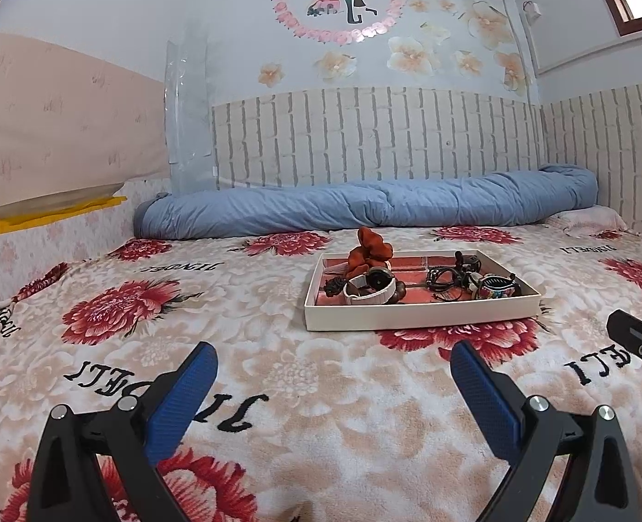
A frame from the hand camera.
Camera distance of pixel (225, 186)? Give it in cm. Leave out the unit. 136.8
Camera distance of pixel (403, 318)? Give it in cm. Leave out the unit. 33.0
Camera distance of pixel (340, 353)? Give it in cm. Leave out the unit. 30.2
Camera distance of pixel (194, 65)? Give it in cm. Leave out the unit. 115.6
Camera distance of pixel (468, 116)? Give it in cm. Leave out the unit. 117.6
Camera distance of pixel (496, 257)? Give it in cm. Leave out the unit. 56.3
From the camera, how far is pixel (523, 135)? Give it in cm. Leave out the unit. 116.2
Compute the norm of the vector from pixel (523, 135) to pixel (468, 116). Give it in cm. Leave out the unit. 36.7
